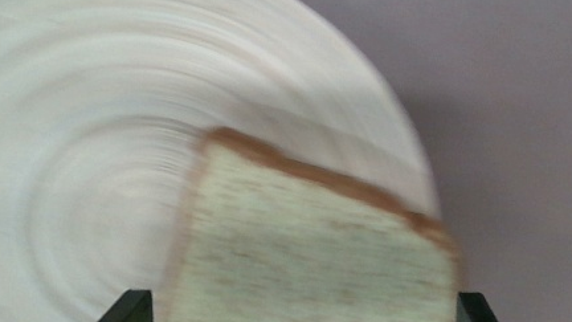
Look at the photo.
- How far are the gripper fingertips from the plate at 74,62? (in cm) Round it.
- Approximately 16 cm
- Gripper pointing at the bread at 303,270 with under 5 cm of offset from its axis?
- Yes
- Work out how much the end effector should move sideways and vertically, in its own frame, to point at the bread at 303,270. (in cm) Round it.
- 1 cm to the left / 2 cm down
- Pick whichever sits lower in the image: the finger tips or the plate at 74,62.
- The finger tips
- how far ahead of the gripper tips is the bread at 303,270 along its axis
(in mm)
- Approximately 79 mm
